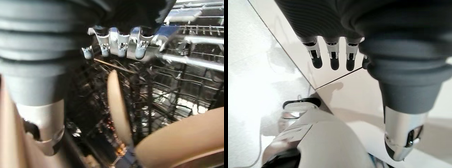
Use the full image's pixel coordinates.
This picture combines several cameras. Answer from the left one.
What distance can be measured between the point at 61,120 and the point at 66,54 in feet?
0.201

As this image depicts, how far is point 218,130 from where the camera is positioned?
0.240 ft

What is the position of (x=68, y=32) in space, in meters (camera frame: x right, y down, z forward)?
(-0.023, -0.027, 0.060)

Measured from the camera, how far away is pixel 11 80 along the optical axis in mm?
63

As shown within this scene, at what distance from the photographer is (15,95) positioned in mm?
64

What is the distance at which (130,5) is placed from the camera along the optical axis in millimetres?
81

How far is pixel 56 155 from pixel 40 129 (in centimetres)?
9.5

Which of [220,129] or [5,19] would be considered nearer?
[5,19]

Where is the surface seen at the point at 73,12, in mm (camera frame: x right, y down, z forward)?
(-18, -34, 56)

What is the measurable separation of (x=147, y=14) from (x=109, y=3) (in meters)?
0.037

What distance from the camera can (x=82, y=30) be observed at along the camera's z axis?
6.5cm

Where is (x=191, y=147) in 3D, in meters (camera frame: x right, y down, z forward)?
(0.053, 0.043, 0.078)

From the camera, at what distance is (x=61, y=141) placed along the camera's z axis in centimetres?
11.7

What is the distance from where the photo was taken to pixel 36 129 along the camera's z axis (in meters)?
0.084

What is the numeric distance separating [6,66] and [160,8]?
0.339 ft

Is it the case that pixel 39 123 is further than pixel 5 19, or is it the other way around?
pixel 39 123

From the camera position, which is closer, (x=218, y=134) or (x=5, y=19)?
(x=5, y=19)

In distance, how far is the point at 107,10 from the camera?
0.225 ft

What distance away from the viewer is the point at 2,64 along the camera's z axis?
0.199 feet

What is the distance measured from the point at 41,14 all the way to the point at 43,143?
103 millimetres
